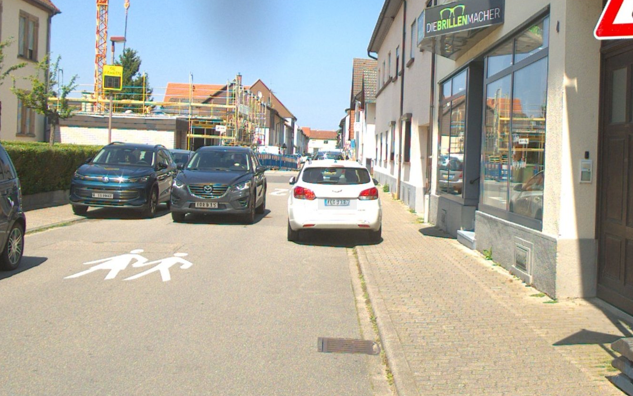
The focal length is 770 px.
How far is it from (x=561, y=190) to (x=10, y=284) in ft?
20.7

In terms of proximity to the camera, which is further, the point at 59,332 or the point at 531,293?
the point at 531,293

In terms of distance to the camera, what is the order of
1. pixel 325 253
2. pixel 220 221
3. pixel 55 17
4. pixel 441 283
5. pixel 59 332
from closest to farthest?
1. pixel 59 332
2. pixel 441 283
3. pixel 325 253
4. pixel 220 221
5. pixel 55 17

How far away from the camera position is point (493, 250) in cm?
1159

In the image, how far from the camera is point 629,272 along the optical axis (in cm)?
752

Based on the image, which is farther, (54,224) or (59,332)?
(54,224)

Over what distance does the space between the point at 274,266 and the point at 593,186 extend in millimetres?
4761

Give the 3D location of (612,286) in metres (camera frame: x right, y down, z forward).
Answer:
(3.14, 0.90, 7.96)

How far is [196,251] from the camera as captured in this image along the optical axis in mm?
12428

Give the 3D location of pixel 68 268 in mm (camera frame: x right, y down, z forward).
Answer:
(-3220, 869, 10343)

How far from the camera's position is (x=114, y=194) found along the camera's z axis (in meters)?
17.7

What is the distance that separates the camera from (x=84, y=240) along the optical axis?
44.5ft

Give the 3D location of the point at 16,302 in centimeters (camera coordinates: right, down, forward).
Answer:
(-301, 99, 803)

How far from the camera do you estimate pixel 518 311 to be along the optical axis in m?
7.64

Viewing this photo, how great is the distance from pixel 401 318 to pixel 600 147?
288 centimetres

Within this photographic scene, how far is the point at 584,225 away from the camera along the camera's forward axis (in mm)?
8185

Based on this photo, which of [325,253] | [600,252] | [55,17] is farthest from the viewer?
[55,17]

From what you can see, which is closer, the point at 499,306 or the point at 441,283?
the point at 499,306

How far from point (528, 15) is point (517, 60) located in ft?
2.75

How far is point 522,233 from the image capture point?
32.4 ft

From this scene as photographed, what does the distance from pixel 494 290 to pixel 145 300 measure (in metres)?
3.95

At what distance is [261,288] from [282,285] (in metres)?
0.39

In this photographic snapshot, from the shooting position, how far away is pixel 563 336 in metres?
6.67
